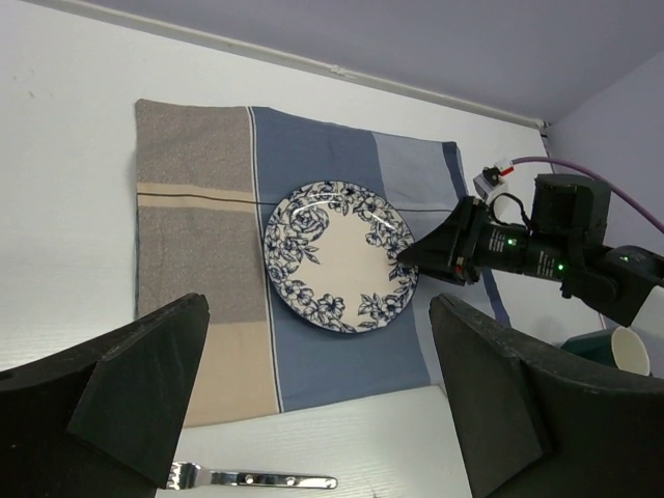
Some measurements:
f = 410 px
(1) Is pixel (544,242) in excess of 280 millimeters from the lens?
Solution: yes
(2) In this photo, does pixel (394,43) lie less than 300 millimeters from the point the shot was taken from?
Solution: no
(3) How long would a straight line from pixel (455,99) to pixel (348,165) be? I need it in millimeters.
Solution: 339
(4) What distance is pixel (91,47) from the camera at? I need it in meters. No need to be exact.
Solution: 0.51
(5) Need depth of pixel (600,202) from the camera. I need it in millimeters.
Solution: 409
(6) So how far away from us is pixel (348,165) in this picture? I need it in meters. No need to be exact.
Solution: 0.62
